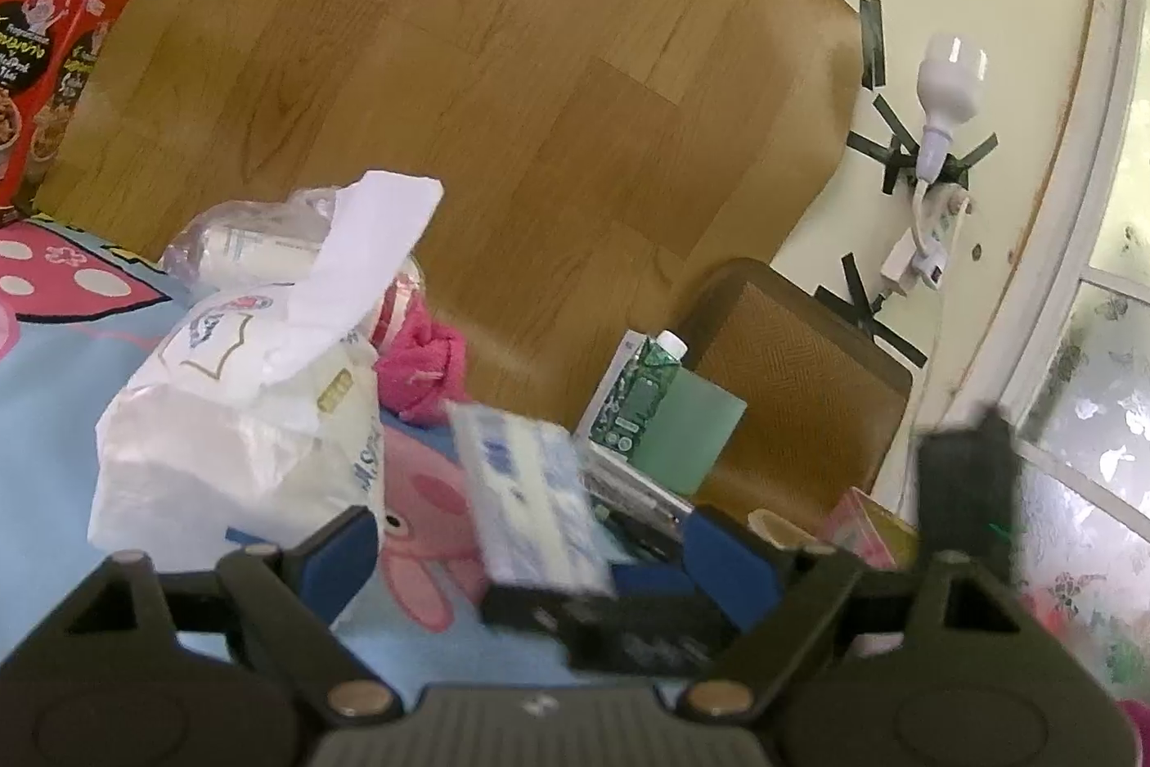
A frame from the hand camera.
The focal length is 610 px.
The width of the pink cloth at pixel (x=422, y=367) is 5.4 centimeters.
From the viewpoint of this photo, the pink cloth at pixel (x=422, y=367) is 36.9 centimeters away.
